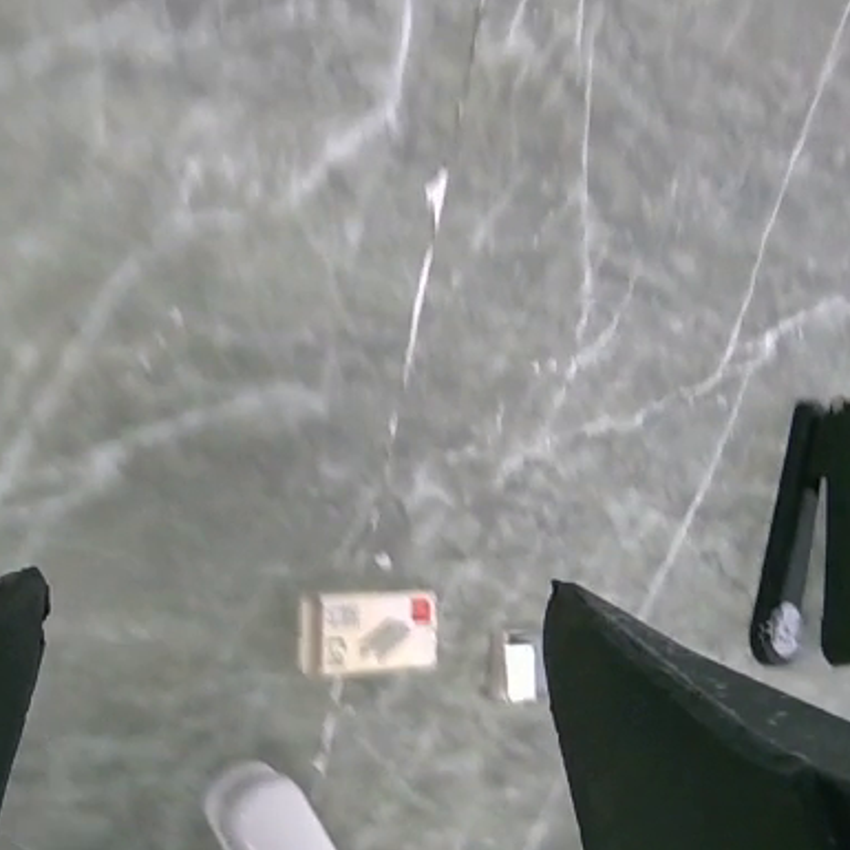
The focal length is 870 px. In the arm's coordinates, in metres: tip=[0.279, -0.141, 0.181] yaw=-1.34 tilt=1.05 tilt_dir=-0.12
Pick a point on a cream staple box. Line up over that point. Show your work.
Cream staple box: at (356, 632)
Going straight down, the gripper lands at: (54, 573)
Error right in the image ≈ 0.110 m
Error up in the image ≈ -0.022 m
Image right, in the arm's axes = (cos(yaw), sin(yaw)) = (cos(-1.34), sin(-1.34)) = (0.229, -0.973)
Image up, in the arm's axes = (-sin(yaw), cos(yaw)) = (0.973, 0.229)
Move = error right × image right + error up × image up = 0.110 × (0.229, -0.973) + (-0.022) × (0.973, 0.229) = (0.004, -0.112) m
Target = tip + move = (0.279, -0.141) + (0.004, -0.112) = (0.283, -0.253) m
Length of the move = √(0.004² + (-0.112)²) = 0.112 m
Lined up to begin with (within 0.02 m)? 0.112 ≥ 0.02, so no
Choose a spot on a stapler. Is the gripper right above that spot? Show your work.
Stapler: at (837, 444)
Going straight down, the gripper lands at: (54, 573)
Error right in the image ≈ 0.406 m
Error up in the image ≈ 0.072 m
Image right, in the arm's axes = (cos(yaw), sin(yaw)) = (cos(-1.34), sin(-1.34)) = (0.229, -0.973)
Image up, in the arm's axes = (-sin(yaw), cos(yaw)) = (0.973, 0.229)
Move = error right × image right + error up × image up = 0.406 × (0.229, -0.973) + 0.072 × (0.973, 0.229) = (0.163, -0.379) m
Target = tip + move = (0.279, -0.141) + (0.163, -0.379) = (0.442, -0.520) m
Length of the move = √(0.163² + (-0.379)²) = 0.413 m
Lined up (within 0.02 m)? 0.413 ≥ 0.02, so no
